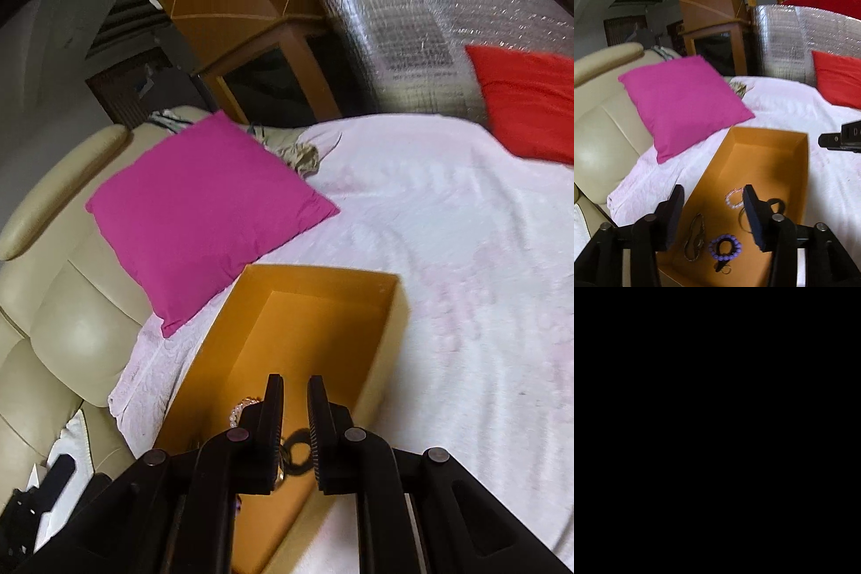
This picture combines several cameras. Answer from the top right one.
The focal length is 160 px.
In this photo, of the orange box near column 762, row 142 and the magenta pillow near column 682, row 102, the more distant one is the magenta pillow.
By my estimate, the metal watch near column 696, row 235 is 10 inches from the camera.
Going straight from the magenta pillow near column 682, row 102 to the orange box near column 762, row 142 covers 11 inches.
By my estimate, pixel column 784, row 188 is 12 inches from the camera.
Pixel column 759, row 212 has a depth from the camera of 3 inches.
